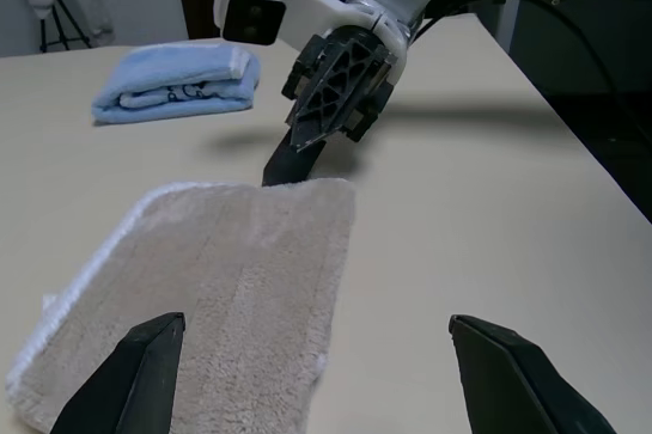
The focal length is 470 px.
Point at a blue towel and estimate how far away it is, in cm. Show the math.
Pixel: (183, 79)
Edges: (104, 88), (259, 71)
Apparent size = sqrt((259 - 104)^2 + (88 - 71)^2) = 156 px
True size: about 16.9 cm
Depth = focal length * true size / apparent size = 470 * 16.9 / 156 = 50.9 cm
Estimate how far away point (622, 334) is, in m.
0.224
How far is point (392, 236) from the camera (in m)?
0.299
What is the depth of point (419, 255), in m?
0.282
